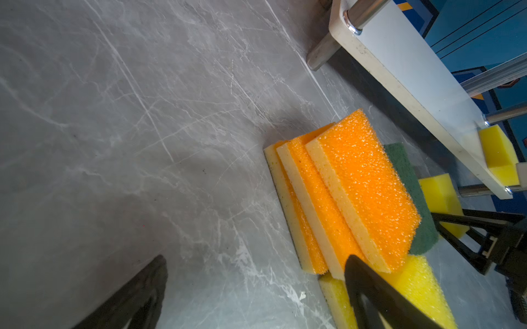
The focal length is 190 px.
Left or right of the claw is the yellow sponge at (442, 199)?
right

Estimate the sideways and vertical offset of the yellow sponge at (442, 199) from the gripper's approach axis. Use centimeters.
28.0 right; 8.4 down

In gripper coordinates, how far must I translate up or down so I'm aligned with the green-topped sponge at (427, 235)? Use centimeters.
6.8 down

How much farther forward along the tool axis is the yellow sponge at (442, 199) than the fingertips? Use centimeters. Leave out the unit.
15.8

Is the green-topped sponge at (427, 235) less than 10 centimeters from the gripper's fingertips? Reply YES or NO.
NO.

